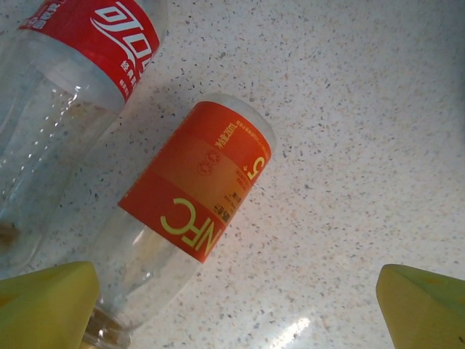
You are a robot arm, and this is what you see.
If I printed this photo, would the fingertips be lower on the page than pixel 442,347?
no
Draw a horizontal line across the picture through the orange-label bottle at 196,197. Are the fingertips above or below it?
below
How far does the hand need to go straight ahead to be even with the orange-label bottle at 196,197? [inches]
2.0 inches
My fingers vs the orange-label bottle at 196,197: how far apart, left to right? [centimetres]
2.0 centimetres to the left
